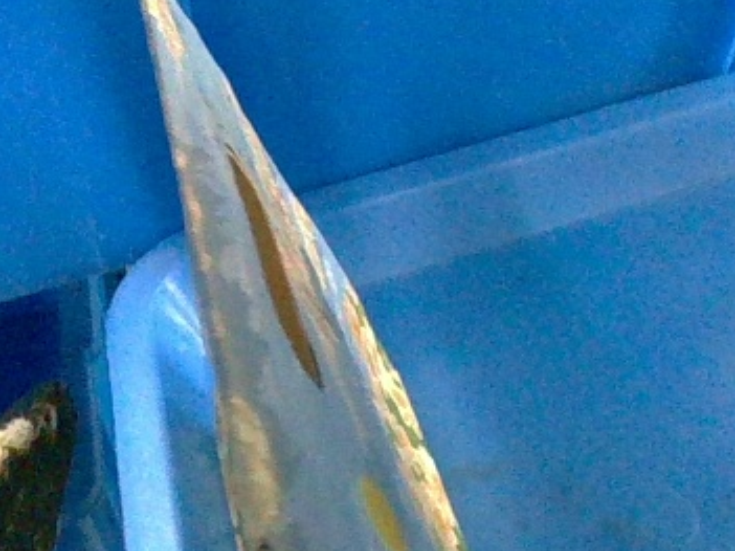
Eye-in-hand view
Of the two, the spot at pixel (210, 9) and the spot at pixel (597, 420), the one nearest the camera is the spot at pixel (210, 9).
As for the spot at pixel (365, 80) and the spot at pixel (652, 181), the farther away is the spot at pixel (652, 181).
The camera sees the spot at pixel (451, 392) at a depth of 26.4 cm.
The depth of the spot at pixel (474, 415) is 25.9 cm.
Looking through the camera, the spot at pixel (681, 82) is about 31.4 cm away.
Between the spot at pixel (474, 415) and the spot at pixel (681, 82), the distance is 15.4 cm.
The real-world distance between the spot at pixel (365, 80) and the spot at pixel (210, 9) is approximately 5.8 cm.
